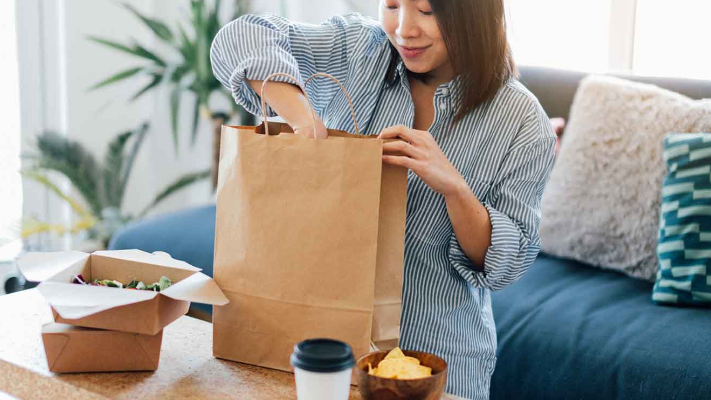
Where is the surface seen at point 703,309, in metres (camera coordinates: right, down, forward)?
(0.82, 0.26, 1.78)

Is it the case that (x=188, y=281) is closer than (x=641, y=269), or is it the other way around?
(x=188, y=281)

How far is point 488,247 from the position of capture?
3.63 ft

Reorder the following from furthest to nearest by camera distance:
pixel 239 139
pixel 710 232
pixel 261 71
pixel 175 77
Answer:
pixel 175 77 > pixel 710 232 > pixel 261 71 > pixel 239 139

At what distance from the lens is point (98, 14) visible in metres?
3.02

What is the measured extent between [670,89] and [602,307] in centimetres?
73

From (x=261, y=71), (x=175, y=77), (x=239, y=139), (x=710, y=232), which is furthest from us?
(x=175, y=77)

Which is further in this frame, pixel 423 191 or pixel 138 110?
pixel 138 110

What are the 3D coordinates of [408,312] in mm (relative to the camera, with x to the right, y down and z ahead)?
(83, 176, 1183)

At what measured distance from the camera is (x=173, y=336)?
1.13m

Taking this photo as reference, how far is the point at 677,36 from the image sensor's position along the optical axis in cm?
257

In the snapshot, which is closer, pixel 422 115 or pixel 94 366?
pixel 94 366

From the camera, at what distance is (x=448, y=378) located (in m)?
1.18

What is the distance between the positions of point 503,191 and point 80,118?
233cm

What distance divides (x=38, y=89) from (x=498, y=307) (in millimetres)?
2054

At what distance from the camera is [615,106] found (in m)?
2.08

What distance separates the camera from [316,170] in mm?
916

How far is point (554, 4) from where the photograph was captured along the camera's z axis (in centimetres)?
280

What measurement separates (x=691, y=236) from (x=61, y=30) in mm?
2402

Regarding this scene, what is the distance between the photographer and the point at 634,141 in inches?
79.3

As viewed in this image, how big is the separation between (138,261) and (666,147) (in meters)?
1.40

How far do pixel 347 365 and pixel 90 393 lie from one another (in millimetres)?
342

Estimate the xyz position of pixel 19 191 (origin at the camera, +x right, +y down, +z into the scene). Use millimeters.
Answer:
(-1311, -33, 2969)
